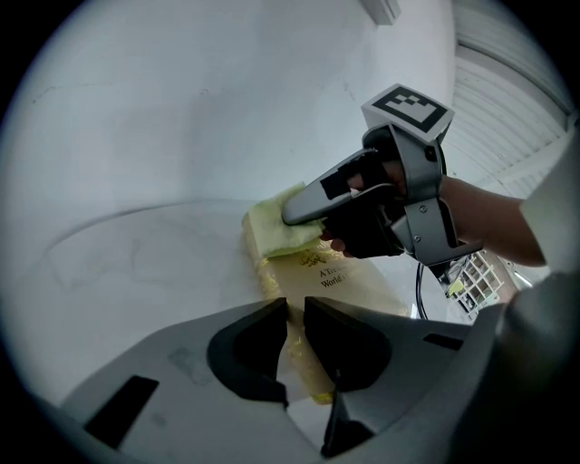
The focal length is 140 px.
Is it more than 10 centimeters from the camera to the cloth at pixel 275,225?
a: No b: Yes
b: Yes

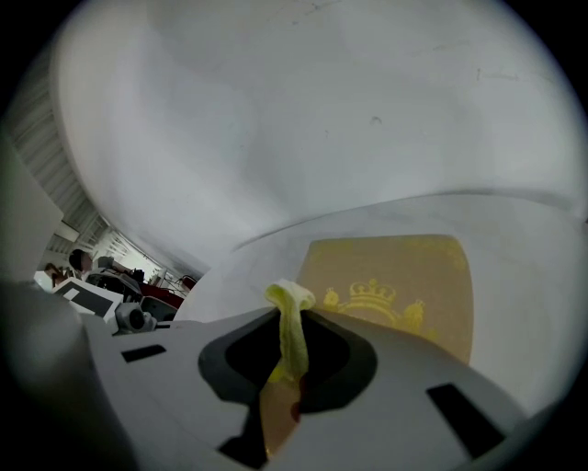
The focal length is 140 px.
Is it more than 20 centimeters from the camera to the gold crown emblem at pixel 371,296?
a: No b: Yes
a: No

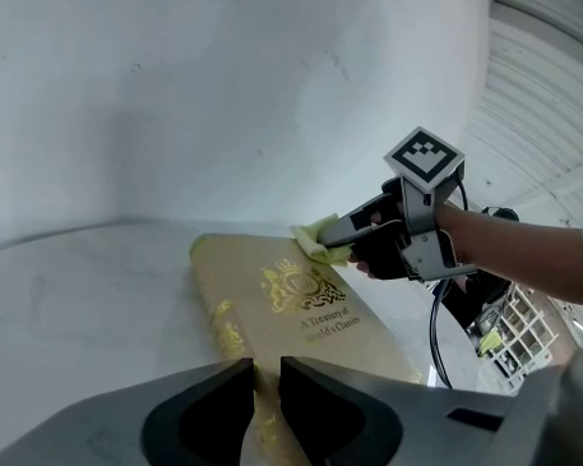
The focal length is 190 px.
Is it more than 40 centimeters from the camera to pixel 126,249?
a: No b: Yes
a: No

